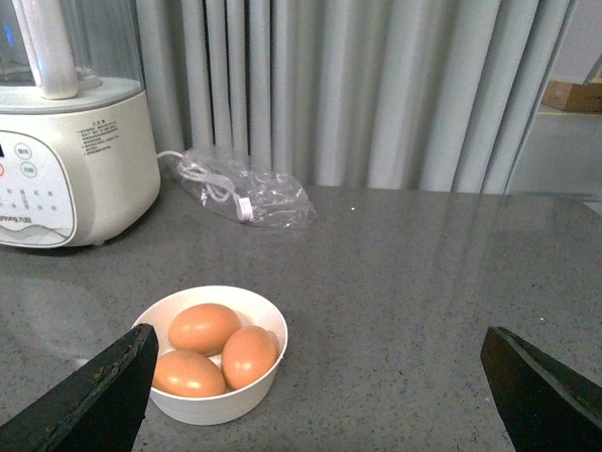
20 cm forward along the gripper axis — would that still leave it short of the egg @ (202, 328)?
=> no
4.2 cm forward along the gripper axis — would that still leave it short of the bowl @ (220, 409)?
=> yes
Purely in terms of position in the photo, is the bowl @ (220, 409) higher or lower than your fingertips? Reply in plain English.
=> In the photo, the bowl @ (220, 409) appears lower than the fingertips.
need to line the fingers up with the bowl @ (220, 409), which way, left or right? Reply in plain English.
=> It's left for the bowl @ (220, 409).
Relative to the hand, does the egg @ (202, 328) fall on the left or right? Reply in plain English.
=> It's left for the egg @ (202, 328).
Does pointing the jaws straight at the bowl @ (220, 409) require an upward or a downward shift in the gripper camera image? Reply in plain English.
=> Nudge it down.
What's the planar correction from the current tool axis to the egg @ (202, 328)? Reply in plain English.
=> It's 7.0 cm left and 14.4 cm down in the gripper's frame.
